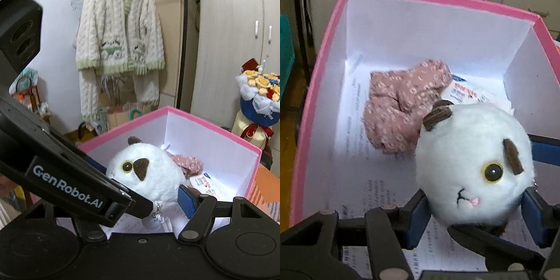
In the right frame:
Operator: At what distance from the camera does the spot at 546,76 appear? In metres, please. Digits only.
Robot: 0.248
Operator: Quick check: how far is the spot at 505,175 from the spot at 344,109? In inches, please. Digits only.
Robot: 8.1
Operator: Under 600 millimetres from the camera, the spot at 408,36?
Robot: Yes.
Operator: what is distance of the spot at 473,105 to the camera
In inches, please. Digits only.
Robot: 5.5
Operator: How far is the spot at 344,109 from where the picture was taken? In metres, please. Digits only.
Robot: 0.287
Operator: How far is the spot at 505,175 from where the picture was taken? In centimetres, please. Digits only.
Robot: 12.5
